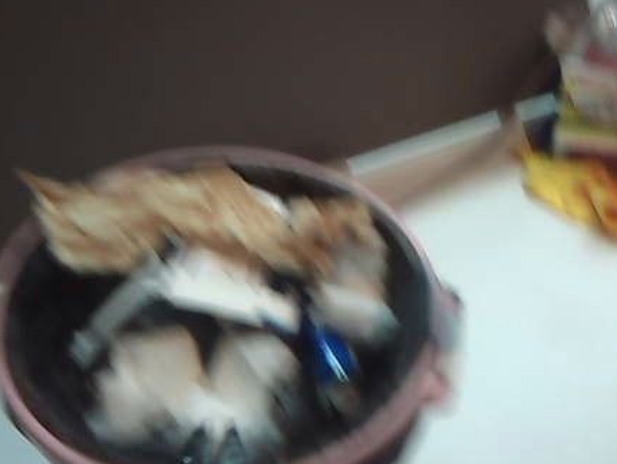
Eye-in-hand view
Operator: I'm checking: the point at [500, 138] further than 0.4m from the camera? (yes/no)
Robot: yes
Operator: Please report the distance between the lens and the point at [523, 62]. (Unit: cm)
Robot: 93.4
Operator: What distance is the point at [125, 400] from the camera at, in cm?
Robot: 35.1
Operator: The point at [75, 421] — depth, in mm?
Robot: 321
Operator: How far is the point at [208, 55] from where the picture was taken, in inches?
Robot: 26.0
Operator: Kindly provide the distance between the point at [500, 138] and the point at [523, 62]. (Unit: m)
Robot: 0.113
